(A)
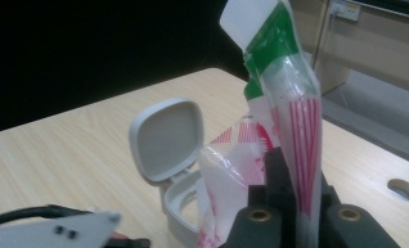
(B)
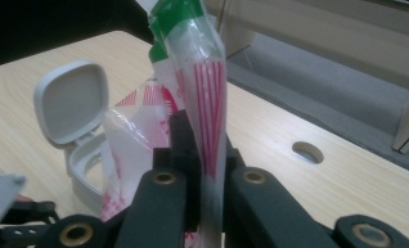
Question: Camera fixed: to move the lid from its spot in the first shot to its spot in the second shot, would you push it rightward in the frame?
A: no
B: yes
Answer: A

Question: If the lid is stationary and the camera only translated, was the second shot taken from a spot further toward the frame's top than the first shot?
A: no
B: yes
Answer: A

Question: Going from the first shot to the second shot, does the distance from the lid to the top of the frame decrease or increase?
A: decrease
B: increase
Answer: A

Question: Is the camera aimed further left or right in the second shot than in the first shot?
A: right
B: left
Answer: A

